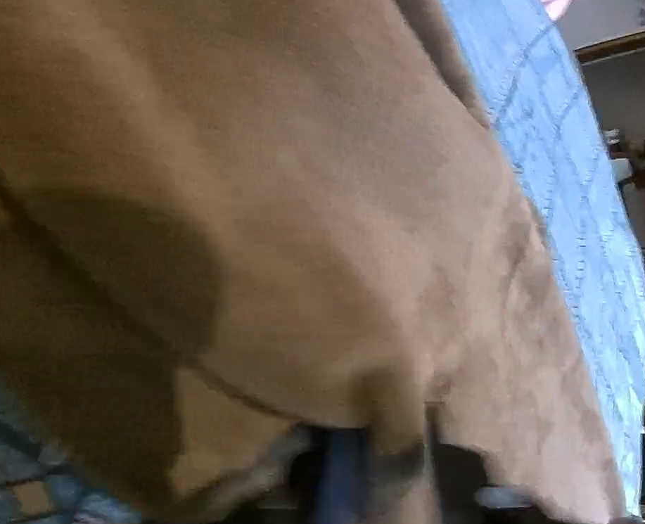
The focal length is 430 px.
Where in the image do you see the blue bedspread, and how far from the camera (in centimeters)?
(558, 143), 52.6 centimeters

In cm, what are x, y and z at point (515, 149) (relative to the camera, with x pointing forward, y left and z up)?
(36.2, -17.5, 10.9)

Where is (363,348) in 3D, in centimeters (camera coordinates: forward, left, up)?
(12.2, -1.2, -2.5)

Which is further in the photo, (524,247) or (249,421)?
(524,247)

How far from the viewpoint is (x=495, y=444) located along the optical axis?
0.178 m

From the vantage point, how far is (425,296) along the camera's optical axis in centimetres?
15.0

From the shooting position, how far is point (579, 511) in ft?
0.770

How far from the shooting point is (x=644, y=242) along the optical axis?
2.617m

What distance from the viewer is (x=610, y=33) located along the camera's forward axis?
2924 mm

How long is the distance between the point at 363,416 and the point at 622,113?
4599 millimetres

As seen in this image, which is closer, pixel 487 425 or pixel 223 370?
pixel 223 370

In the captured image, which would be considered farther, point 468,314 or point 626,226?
point 626,226

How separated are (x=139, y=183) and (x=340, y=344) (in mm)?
68

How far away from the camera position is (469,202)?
173mm

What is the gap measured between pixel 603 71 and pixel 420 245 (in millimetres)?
5168

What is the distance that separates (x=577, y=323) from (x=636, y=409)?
524 millimetres

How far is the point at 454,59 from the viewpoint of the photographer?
0.197 metres

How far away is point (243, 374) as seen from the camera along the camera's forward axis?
0.103 meters
